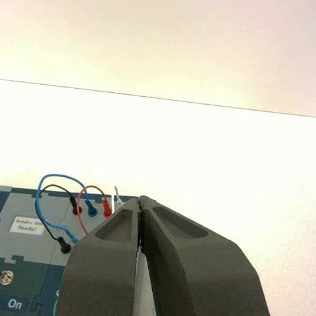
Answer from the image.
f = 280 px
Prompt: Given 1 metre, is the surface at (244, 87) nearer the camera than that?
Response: Yes

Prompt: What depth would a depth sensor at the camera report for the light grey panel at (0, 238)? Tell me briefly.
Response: 0.352 metres.

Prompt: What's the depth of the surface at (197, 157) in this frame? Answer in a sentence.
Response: It's 0.555 metres away.

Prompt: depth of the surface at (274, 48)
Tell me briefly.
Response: Looks like 0.538 metres.

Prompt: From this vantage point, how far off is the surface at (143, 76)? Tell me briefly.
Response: Roughly 0.640 metres.

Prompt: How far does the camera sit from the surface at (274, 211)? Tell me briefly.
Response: Somewhere near 0.481 metres.

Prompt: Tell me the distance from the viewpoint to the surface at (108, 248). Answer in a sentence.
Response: The depth is 0.081 metres.

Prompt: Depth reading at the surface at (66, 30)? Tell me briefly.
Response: 0.592 metres or so.

